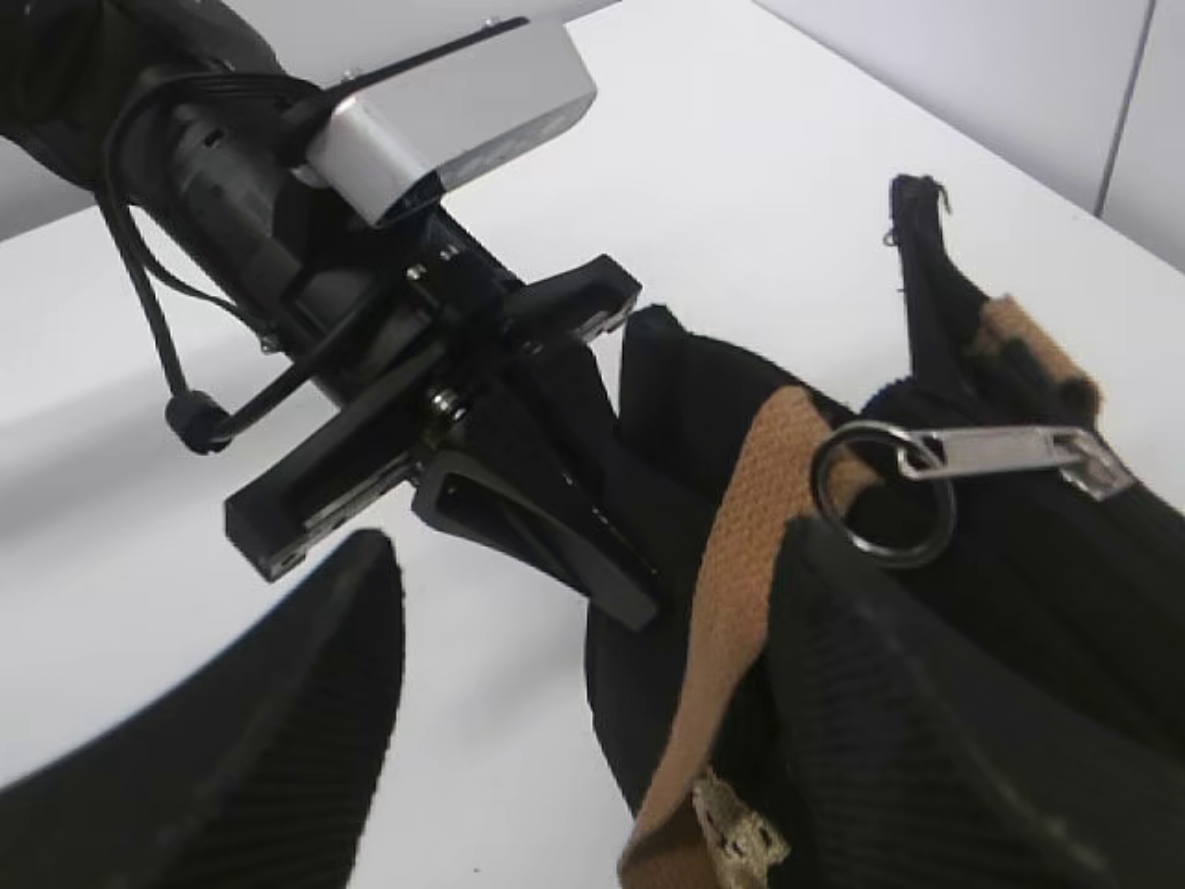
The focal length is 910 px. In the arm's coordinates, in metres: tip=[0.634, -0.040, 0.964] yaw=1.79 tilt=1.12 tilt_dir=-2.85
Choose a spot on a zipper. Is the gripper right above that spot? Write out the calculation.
Zipper: pixel (1010, 449)
Spot straight below the gripper: (667, 849)
Error right in the picture: about 0.066 m
Error up in the picture: about 0.028 m
Picture right, in the arm's axes = (cos(yaw), sin(yaw)) = (cos(1.79), sin(1.79)) = (-0.217, 0.976)
Picture up, in the arm's axes = (-sin(yaw), cos(yaw)) = (-0.976, -0.217)
Move = error right * picture right + error up * picture up = 0.066 * (-0.217, 0.976) + 0.028 * (-0.976, -0.217) = (-0.042, 0.058) m
New position = tip + move = (0.634, -0.040) + (-0.042, 0.058) = (0.592, 0.018) m
Distance to move = sqrt((-0.042)^2 + 0.058^2) = 0.072 m
Lined up (within 0.02 m)? 0.072 >= 0.02, so no
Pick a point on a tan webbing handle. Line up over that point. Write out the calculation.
Tan webbing handle: pixel (739, 576)
Spot straight below the gripper: (667, 849)
Error right in the picture: about 0.023 m
Error up in the picture: about 0.032 m
Picture right, in the arm's axes = (cos(yaw), sin(yaw)) = (cos(1.79), sin(1.79)) = (-0.217, 0.976)
Picture up, in the arm's axes = (-sin(yaw), cos(yaw)) = (-0.976, -0.217)
Move = error right * picture right + error up * picture up = 0.023 * (-0.217, 0.976) + 0.032 * (-0.976, -0.217) = (-0.036, 0.016) m
New position = tip + move = (0.634, -0.040) + (-0.036, 0.016) = (0.598, -0.024) m
Distance to move = sqrt((-0.036)^2 + 0.016^2) = 0.039 m
Lined up before the move (within 0.02 m)? 0.039 >= 0.02, so no
